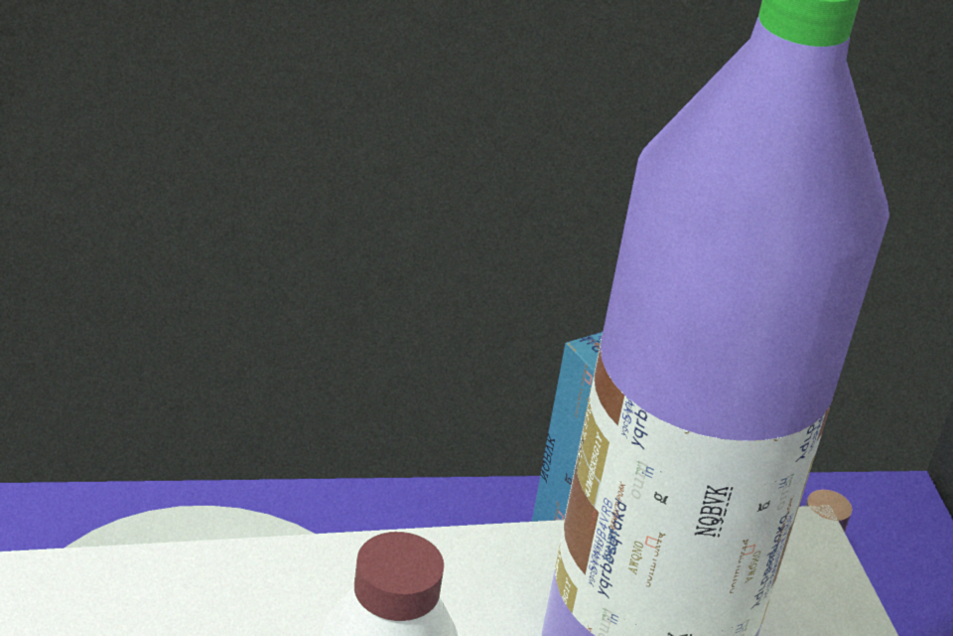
Q1. Give me the range from the camera to pixel (x=8, y=519).
A1. 1.04 m

Q2. Figure out the depth difference between pixel (x=336, y=401) and the closer pixel (x=842, y=98)
A2. 1.58 m

Q3. distance from camera to pixel (x=574, y=435)?
A3. 0.96 m

